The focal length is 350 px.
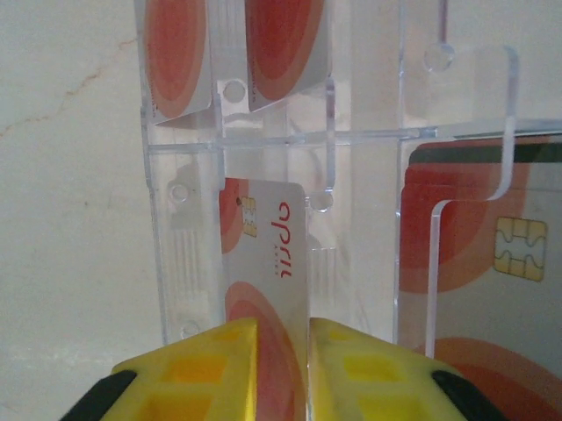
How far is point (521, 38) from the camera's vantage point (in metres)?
0.155

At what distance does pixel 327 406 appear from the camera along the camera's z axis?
0.206 ft

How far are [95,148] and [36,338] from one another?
0.086 m

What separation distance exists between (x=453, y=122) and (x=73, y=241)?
0.175 metres

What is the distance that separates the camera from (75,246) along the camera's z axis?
143 millimetres

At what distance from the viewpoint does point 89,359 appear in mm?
151

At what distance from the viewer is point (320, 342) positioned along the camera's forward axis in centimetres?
7.6

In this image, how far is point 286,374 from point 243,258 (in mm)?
35

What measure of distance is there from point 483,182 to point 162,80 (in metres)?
0.107

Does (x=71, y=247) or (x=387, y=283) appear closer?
(x=71, y=247)

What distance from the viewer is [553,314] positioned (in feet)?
0.199

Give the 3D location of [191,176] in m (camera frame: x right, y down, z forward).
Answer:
(-0.036, -0.014, 0.143)

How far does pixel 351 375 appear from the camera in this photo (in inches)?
2.81

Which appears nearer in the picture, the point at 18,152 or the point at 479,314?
the point at 479,314

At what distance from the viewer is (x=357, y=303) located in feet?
0.537

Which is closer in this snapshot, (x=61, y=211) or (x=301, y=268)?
(x=301, y=268)

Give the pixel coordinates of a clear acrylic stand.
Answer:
(364, 137)

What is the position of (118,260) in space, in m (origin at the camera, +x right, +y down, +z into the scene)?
(-0.068, 0.021, 0.146)
